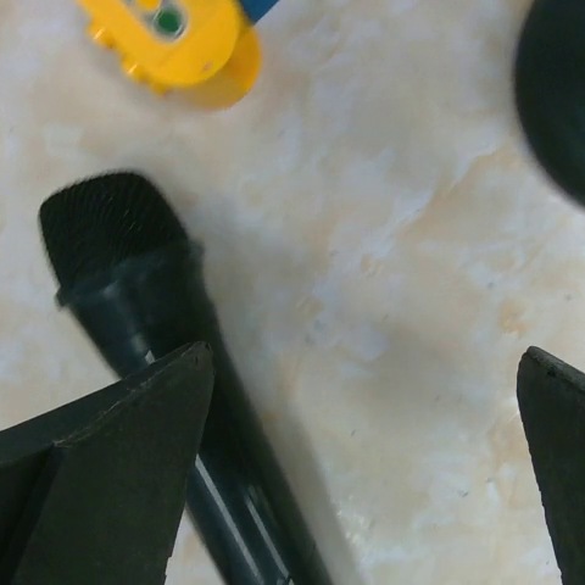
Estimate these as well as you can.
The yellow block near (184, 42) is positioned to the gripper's left.
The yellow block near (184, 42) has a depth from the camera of 6.5 in.
